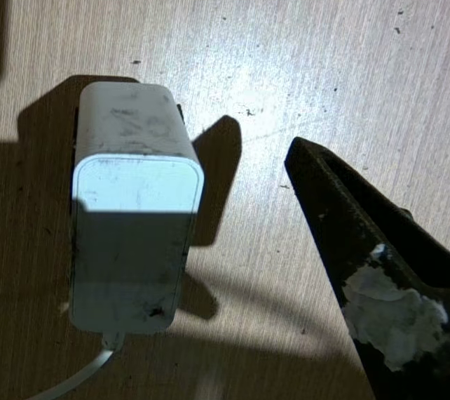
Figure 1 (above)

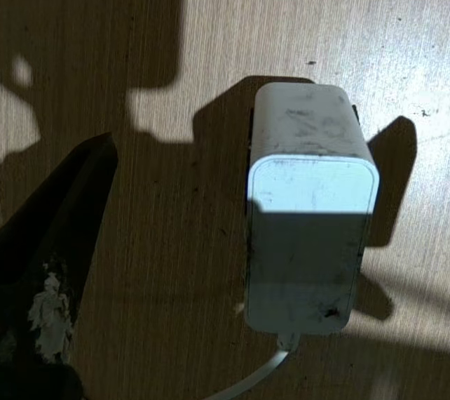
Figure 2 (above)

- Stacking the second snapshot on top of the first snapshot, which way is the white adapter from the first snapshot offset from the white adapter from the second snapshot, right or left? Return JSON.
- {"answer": "left"}
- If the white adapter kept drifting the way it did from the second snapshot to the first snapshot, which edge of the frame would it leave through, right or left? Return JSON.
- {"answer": "left"}
